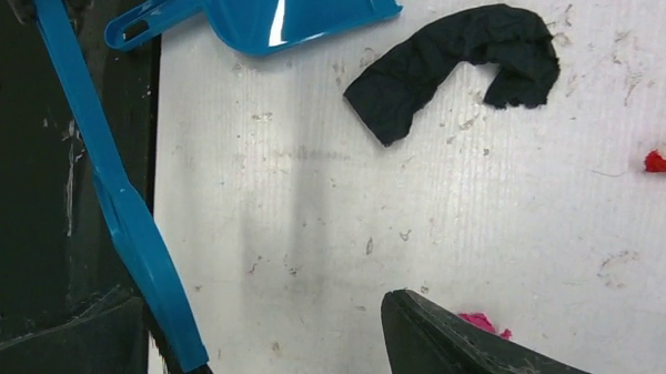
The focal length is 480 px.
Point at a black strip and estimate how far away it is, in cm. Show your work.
Position in the image: (454, 44)
Endpoints: (346, 98), (551, 45)
Apparent size = √((551 - 346)² + (98 - 45)²) = 212 px
Actual size ≈ 11.9 cm
Distance = focal length · actual size / apparent size = 480 · 11.9 / 212 = 26.9 cm
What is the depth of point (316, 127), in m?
0.322
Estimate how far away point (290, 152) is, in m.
0.328
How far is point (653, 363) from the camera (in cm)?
28.6
